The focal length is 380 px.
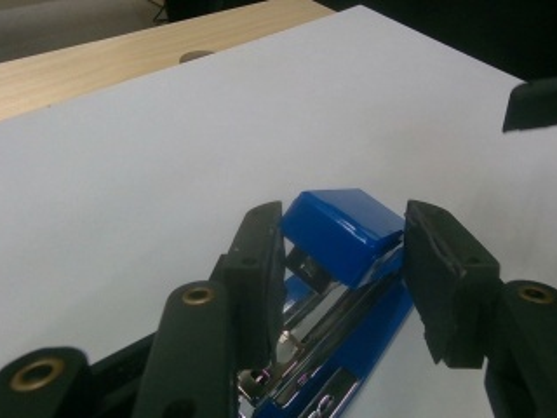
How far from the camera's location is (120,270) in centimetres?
18.3

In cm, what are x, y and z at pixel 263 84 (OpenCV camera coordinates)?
(-1.2, -10.3, 31.6)

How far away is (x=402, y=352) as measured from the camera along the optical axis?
0.570 ft

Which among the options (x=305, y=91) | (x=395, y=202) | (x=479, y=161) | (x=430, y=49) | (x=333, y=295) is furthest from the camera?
(x=430, y=49)

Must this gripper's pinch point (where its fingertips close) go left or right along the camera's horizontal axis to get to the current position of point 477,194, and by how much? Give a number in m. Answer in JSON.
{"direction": "right", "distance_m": 0.125}

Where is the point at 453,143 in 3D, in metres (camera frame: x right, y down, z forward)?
(0.144, -0.054, 0.301)

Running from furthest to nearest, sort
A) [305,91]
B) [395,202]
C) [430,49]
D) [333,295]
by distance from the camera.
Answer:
[430,49] → [305,91] → [395,202] → [333,295]

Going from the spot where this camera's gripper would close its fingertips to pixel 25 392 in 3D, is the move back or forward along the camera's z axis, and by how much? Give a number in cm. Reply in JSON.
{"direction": "back", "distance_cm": 5.9}

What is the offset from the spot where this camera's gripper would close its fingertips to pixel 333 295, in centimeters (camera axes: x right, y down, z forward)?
(0.5, 2.9, 4.5)

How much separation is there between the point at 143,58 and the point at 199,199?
0.666ft

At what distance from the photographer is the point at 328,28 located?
415 mm

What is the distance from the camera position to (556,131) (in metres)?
0.35

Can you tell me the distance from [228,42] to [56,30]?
1160 millimetres

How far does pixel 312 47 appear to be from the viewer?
0.38 m

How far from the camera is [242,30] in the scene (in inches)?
16.81

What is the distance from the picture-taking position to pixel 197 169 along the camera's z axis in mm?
235

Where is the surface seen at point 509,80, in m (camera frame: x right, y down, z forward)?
(0.261, -0.145, 0.406)

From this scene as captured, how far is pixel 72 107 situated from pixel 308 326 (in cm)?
21.5

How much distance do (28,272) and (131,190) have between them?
6.3 cm

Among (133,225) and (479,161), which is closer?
(133,225)

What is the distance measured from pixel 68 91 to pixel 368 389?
0.30m

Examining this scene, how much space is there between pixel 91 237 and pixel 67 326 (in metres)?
0.05

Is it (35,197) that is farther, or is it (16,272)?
(35,197)

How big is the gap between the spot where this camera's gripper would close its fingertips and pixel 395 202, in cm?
14.3

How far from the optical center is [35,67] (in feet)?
1.04

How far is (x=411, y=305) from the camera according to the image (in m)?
0.18

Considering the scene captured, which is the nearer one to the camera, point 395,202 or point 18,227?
point 18,227
